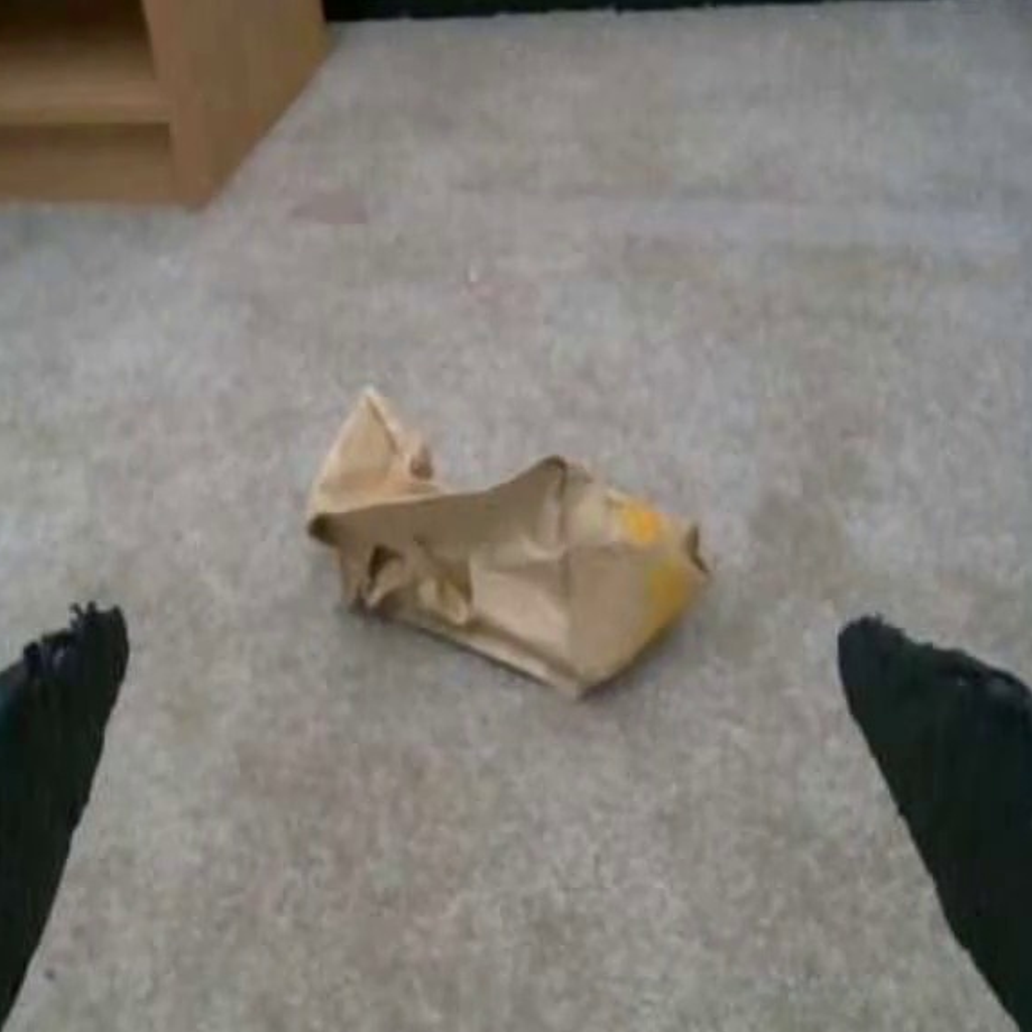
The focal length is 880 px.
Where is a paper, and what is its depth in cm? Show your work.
Pixel: (504, 554)
Edges: (318, 476), (677, 620)
Apparent size = sqrt((677 - 318)^2 + (620 - 476)^2) = 387 px
True size ≈ 18.5 cm
Distance from the camera = focal length * true size / apparent size = 880 * 18.5 / 387 = 42.1 cm
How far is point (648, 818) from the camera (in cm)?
36.8
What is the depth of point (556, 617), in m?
0.42
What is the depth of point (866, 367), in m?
0.52
